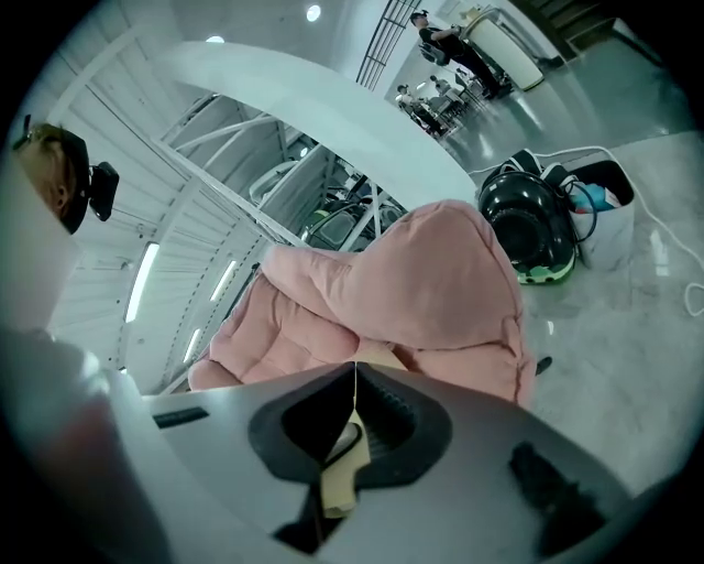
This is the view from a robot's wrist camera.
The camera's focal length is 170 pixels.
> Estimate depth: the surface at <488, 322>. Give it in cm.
Roughly 14.2 cm.
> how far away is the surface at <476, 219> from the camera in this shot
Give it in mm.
126 mm from the camera.
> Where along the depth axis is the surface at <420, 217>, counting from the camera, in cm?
Around 15.3 cm.
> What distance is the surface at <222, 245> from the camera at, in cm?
Around 348.3 cm.
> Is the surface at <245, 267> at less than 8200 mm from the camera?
Yes.
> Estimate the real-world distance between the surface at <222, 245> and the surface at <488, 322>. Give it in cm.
Approximately 489.7 cm.
